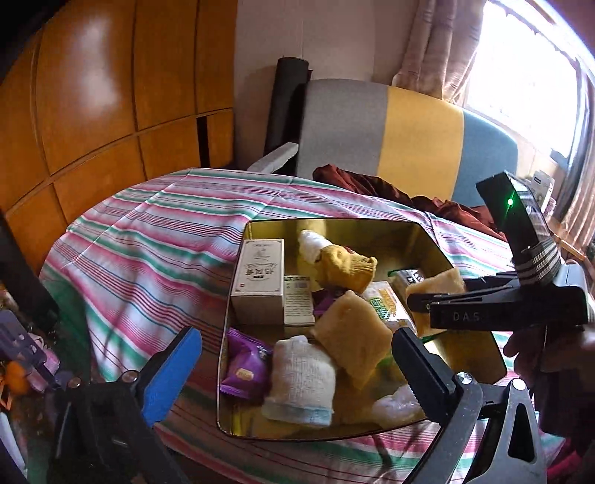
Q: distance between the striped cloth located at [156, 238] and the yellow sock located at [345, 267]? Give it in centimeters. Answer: roughly 34.3 centimeters
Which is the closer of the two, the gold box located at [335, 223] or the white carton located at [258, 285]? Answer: the white carton
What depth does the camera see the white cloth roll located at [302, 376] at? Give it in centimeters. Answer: roughly 15.7 centimeters
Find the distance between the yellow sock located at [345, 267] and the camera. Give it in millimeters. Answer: roughly 235 millimeters
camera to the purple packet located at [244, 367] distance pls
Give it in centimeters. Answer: roughly 16.7 centimeters
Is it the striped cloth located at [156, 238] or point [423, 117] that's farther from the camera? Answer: point [423, 117]
